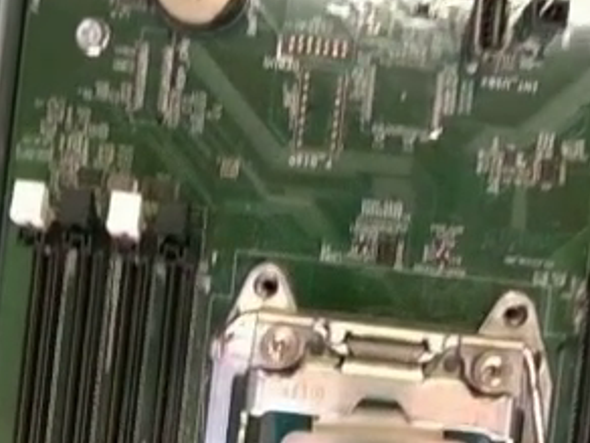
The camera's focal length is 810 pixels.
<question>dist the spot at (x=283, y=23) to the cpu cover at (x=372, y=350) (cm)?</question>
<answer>Looks like 7.6 centimeters.</answer>
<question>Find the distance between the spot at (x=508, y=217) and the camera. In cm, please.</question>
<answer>Maybe 17.8 centimeters.</answer>
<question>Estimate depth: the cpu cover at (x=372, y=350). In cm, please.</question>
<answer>The cpu cover at (x=372, y=350) sits about 17.4 centimeters away.</answer>
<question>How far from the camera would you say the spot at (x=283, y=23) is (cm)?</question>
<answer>About 18.4 centimeters.</answer>
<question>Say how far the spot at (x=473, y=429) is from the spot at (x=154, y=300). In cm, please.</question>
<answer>7.6 centimeters</answer>
